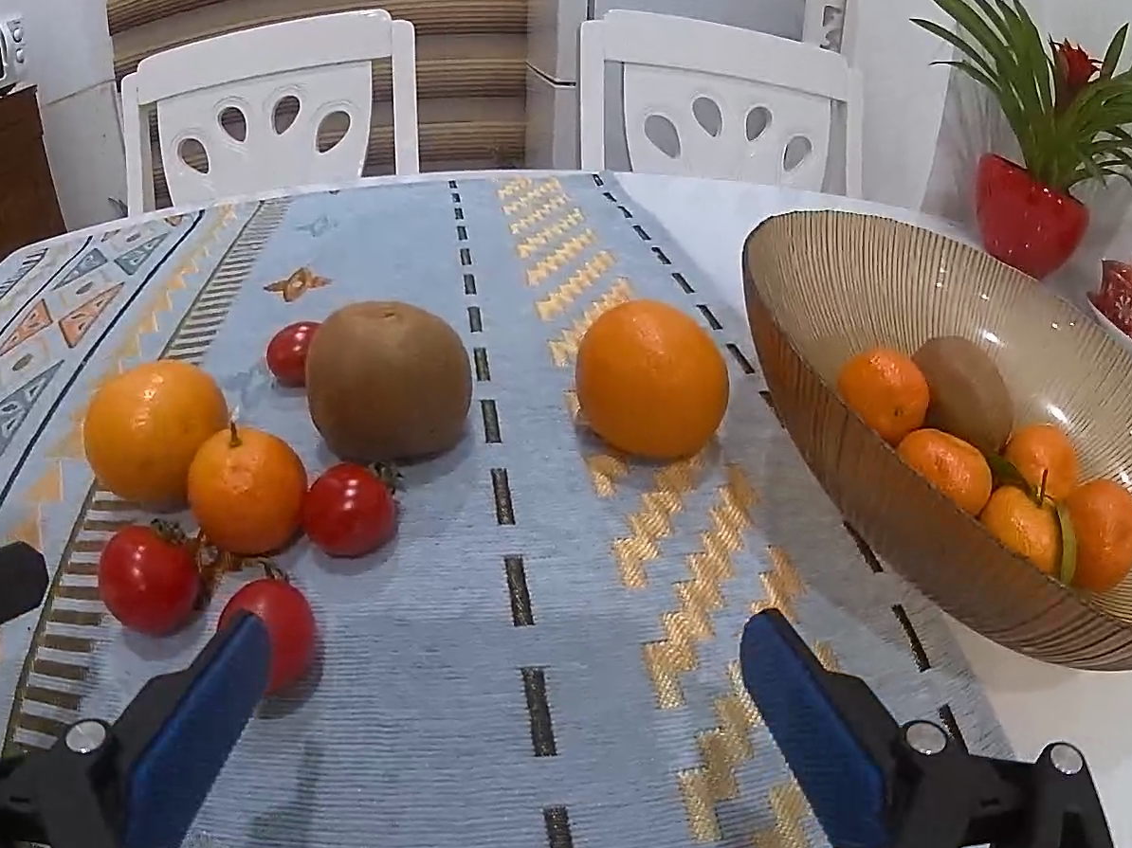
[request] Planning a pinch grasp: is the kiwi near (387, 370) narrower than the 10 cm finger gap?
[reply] yes
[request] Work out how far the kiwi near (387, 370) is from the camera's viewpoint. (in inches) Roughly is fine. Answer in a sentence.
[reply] The estimated depth of the kiwi near (387, 370) from the camera is 7 in.
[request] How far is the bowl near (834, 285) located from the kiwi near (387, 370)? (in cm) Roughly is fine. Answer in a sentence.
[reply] The estimated distance from the kiwi near (387, 370) to the bowl near (834, 285) is 22 cm.
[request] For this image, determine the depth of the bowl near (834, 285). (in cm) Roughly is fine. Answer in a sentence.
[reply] Measured from the camera, the bowl near (834, 285) is 25 cm away.
